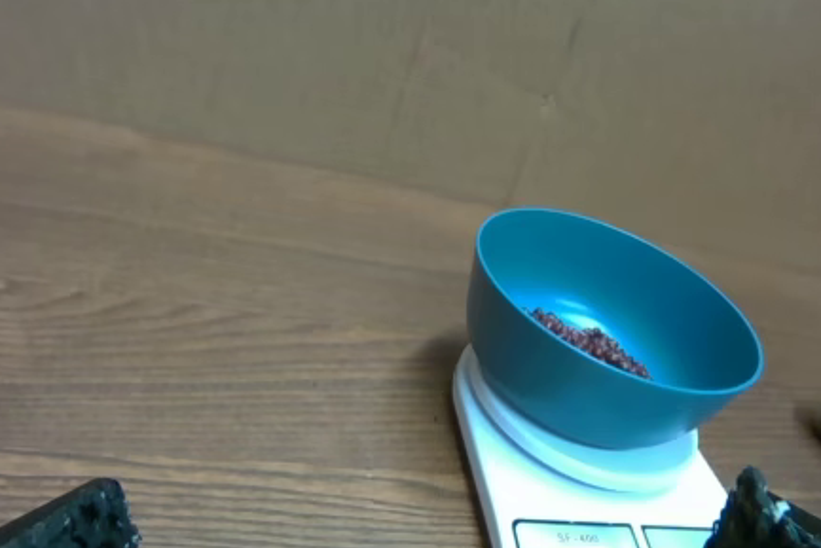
width across the blue bowl @ column 562, row 264: 135mm
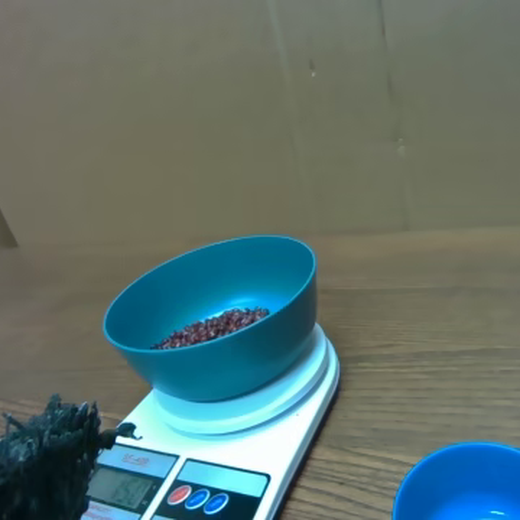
width across the bowl @ column 250, row 272: 137mm
